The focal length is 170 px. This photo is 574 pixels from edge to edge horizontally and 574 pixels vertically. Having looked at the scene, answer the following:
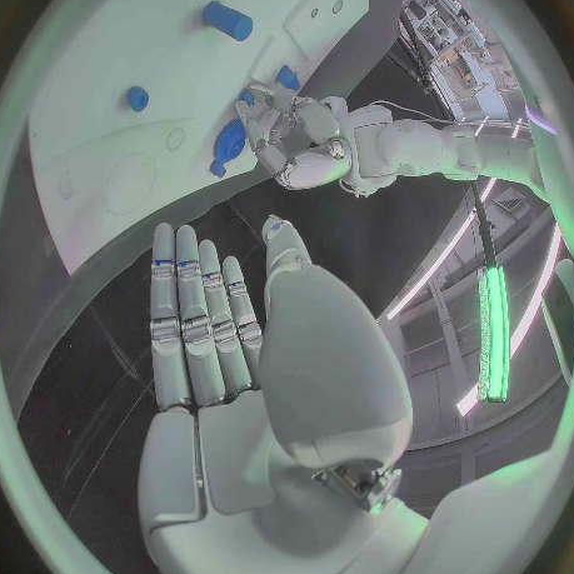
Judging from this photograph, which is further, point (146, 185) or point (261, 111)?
point (261, 111)

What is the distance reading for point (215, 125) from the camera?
0.173 metres

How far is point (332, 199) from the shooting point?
942mm

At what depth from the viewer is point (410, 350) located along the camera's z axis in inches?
85.55

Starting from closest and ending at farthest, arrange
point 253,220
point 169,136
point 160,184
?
point 169,136 < point 160,184 < point 253,220

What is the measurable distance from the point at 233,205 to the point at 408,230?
44.90 inches

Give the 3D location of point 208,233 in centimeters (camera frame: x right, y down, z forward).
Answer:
(-36.8, -20.1, 72.4)

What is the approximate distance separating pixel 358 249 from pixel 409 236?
413 millimetres

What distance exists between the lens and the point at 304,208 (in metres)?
0.965

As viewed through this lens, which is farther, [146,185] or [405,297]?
[405,297]

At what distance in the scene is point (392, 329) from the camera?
2.149 m

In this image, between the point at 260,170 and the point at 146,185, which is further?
the point at 260,170

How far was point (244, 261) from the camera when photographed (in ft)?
2.651

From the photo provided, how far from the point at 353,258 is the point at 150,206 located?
110.2 cm

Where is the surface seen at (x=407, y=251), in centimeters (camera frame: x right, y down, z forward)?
(87.4, -20.4, 104.0)

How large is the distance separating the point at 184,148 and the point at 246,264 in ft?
2.177

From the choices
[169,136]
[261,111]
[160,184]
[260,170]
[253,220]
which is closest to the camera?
[169,136]

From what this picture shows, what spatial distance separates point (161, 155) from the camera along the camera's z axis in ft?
0.440

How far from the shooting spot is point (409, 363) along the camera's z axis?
2182 millimetres

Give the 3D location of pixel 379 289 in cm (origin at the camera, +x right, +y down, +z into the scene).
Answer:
(69.4, 1.5, 115.8)

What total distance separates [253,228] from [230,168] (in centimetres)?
54.7

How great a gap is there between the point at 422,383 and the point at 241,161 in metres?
3.165

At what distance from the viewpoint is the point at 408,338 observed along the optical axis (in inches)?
88.74
